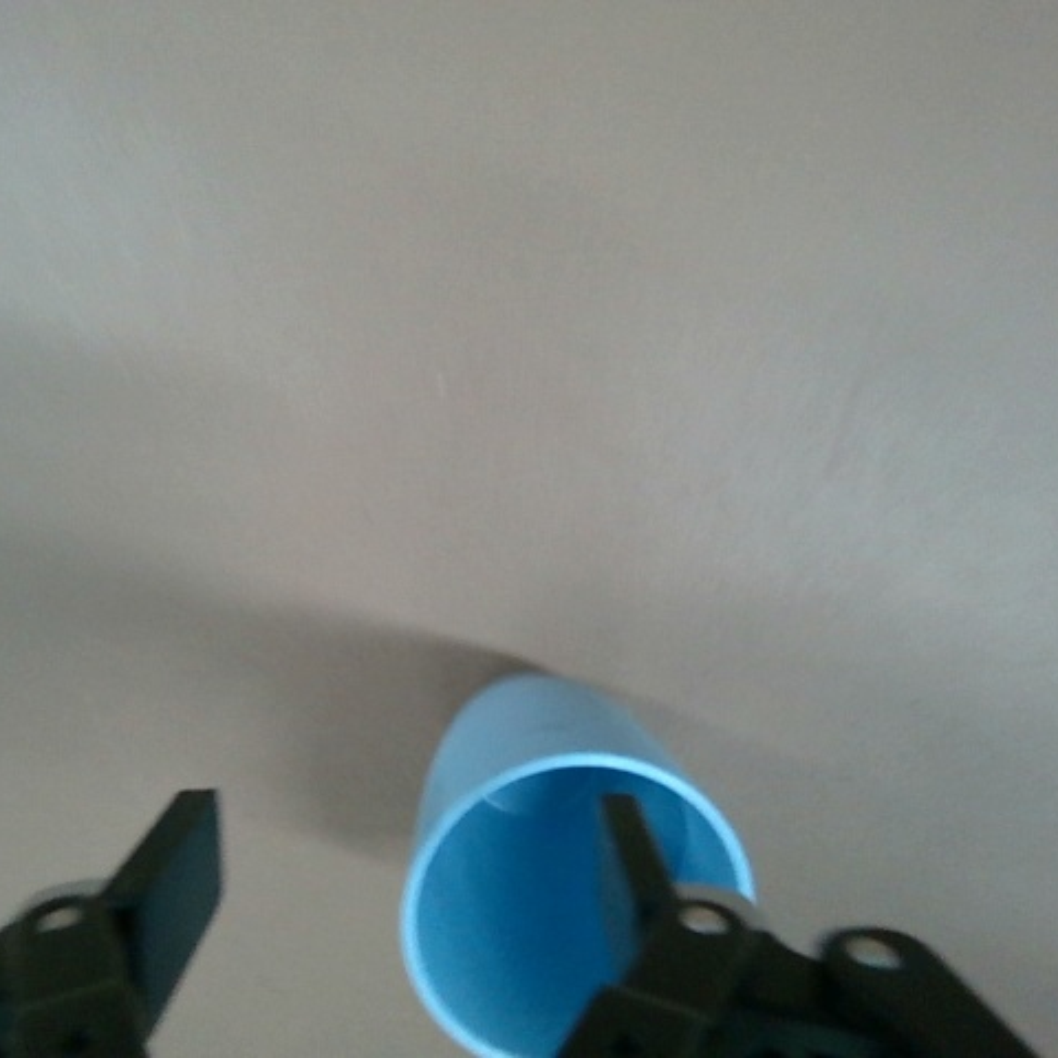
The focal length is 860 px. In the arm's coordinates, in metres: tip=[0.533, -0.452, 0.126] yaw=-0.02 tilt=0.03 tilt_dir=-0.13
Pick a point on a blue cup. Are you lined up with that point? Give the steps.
Blue cup: pixel (508, 957)
Going straight down, the gripper lands at: (418, 694)
Offset right in the image ≈ 0.023 m
Offset up in the image ≈ -0.050 m
Image right, in the arm's axes = (cos(yaw), sin(yaw)) = (cos(-0.02), sin(-0.02)) = (1.000, -0.020)
Image up, in the arm's axes = (-sin(yaw), cos(yaw)) = (0.020, 1.000)
Move = offset right * image right + offset up * image up = 0.023 * (1.000, -0.020) + (-0.050) * (0.020, 1.000) = (0.022, -0.050) m
New position = tip + move = (0.533, -0.452) + (0.022, -0.050) = (0.555, -0.502) m
Length of the move = sqrt(0.022^2 + (-0.050)^2) = 0.055 m
Lined up (within 0.02 m)? 0.055 >= 0.02, so no
